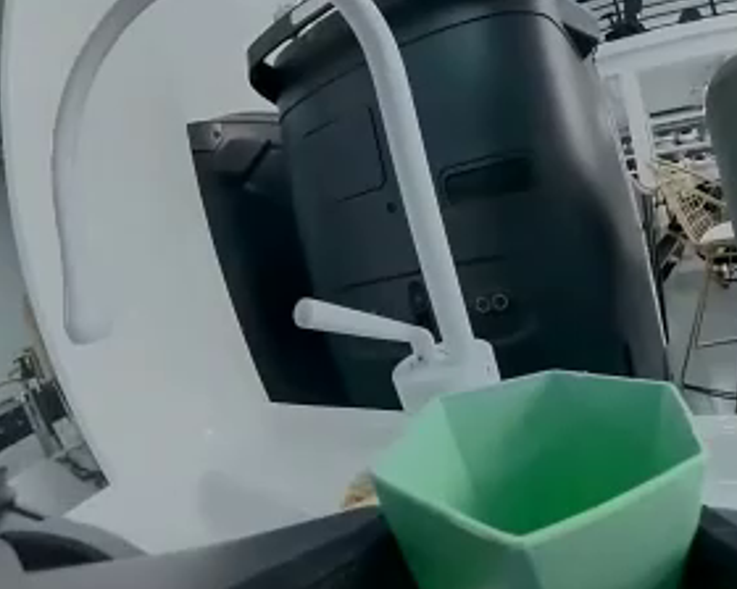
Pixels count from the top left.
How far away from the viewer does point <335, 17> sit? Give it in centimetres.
56.8 cm
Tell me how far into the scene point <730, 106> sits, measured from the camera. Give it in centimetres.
29.2 cm
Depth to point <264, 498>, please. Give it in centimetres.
36.6 cm
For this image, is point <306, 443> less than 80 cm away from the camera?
yes
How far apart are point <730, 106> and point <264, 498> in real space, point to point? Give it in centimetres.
63.6 cm
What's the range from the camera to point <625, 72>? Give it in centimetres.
404.4 cm
